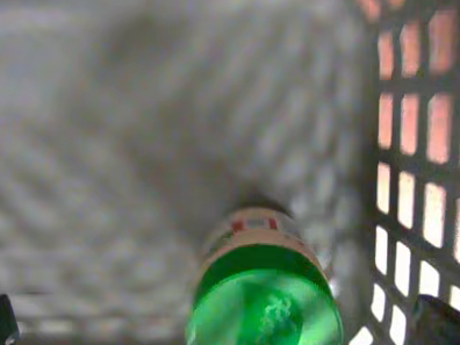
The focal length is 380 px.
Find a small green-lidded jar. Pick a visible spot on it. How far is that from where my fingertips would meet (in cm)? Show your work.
Where the fingertips would meet: pixel (216, 314), depth ~ 9.5 cm
Small green-lidded jar: pixel (265, 339), depth ~ 15.5 cm
Ahead = object depth - fingertip depth = 15.5 - 9.5 = 6.0 cm
Right of the fingertips ~ 2.0 cm
Down from the fingertips ~ 3.2 cm
Total distance = sqrt(ahead**2 + right**2 + down**2) = sqrt(6.0**2 + 2.0**2 + 3.2**2) = 7.1 cm
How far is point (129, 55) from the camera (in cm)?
21.7
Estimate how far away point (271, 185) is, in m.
0.230
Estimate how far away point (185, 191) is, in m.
0.234
